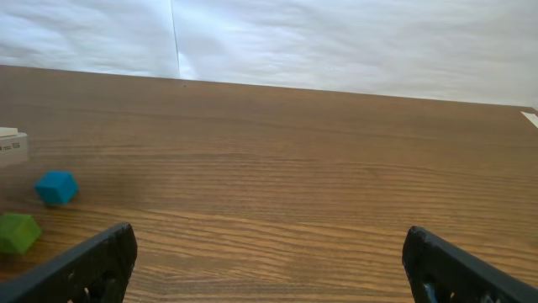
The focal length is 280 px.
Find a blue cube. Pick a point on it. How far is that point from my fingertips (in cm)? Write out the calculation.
Where the fingertips would meet: at (268, 239), depth: about 9.9 cm
Blue cube: at (56, 188), depth: about 30.6 cm
Ahead = object depth - fingertip depth = 30.6 - 9.9 = 20.7 cm
Right of the fingertips: about -23.7 cm
Down from the fingertips: about 0.7 cm
Distance = sqrt(ahead^2 + right^2 + down^2) = sqrt(20.7^2 + (-23.7)^2 + 0.7^2) = 31.5 cm
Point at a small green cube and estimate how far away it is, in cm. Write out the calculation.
Pixel: (19, 227)
Edges: (20, 214), (20, 253)
Size in the image = 253 - 214 = 39 px
Actual size: about 3.7 cm
Depth = focal length * actual size / size in the image = 280 * 3.7 / 39 = 26.6 cm
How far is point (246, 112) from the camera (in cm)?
51.4
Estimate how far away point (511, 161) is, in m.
0.433
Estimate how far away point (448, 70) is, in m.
0.570
